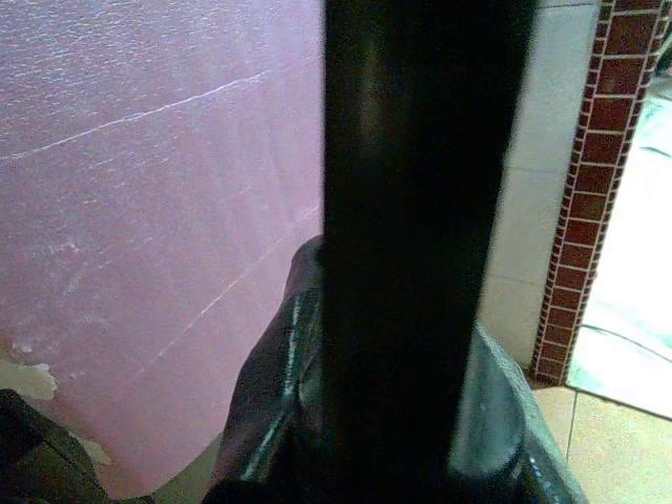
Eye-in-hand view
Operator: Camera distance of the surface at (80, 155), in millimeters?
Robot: 291 millimeters
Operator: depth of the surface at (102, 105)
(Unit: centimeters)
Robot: 29.9 centimeters
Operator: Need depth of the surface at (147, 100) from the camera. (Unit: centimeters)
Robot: 32.8 centimeters
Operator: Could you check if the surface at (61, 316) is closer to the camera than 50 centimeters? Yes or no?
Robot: yes
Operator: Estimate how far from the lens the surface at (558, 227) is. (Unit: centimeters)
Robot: 75.2 centimeters
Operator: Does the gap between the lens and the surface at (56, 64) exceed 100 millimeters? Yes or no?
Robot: yes
